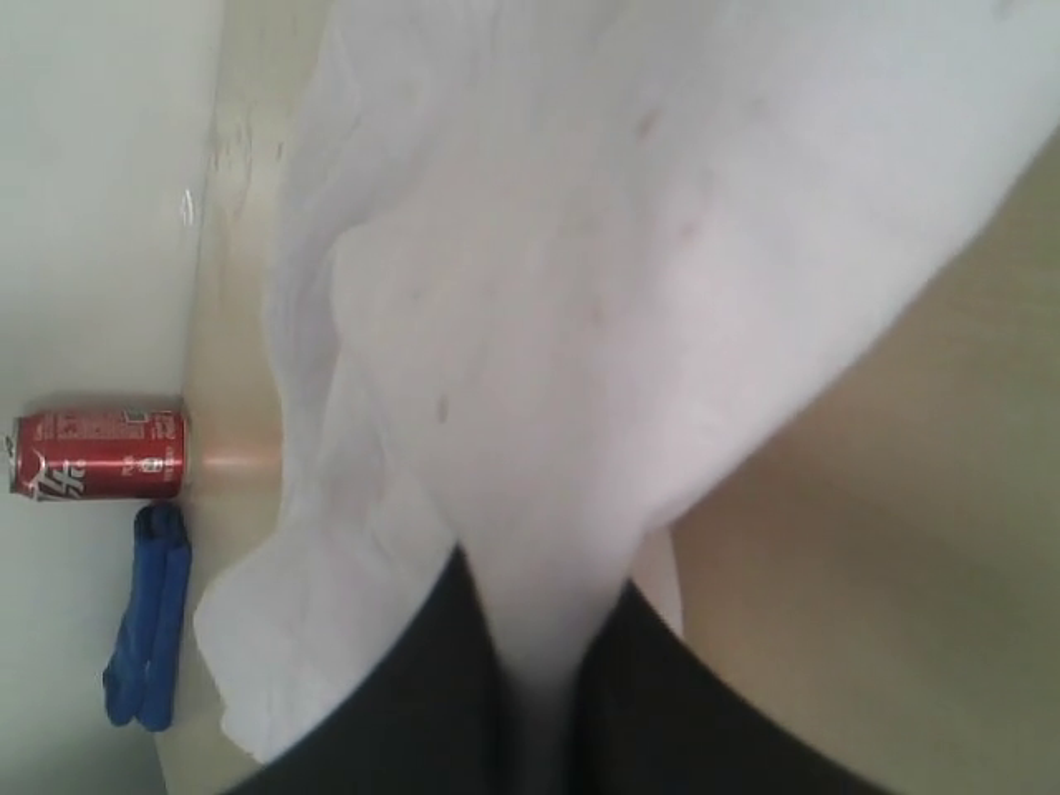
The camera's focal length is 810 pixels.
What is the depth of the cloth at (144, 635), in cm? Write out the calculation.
Actual span ≈ 15.7 cm
Edges: (134, 717), (161, 503)
Span in pixels = √((161 − 134)² + (717 − 503)²) = 216 px
Distance from the camera = focal length × actual span ÷ span in pixels = 810 × 15.7 ÷ 216 = 58.9 cm
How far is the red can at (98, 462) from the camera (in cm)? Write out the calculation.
Actual span ≈ 6.6 cm
Edges: (98, 409), (98, 499)
Span in pixels = 499 − 409 = 90 px
Distance from the camera = focal length × actual span ÷ span in pixels = 810 × 6.6 ÷ 90 = 59.4 cm
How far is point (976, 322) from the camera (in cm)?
13.4
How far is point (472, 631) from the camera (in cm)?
8.6
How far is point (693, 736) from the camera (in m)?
0.07
